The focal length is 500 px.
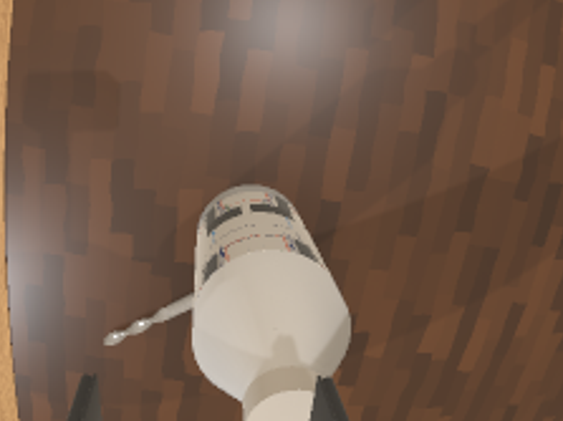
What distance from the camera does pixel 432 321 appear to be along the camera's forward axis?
0.36 m

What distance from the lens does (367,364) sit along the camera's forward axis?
36.2 cm

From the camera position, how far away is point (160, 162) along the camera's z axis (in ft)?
0.96

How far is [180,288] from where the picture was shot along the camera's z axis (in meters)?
0.32

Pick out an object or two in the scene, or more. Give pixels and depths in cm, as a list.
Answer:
- bottle (266,313): 17.9 cm

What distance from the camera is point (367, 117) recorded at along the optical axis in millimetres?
304

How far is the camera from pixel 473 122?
1.033 ft

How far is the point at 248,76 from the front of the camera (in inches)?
11.25

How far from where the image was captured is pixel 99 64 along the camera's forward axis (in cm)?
27.0
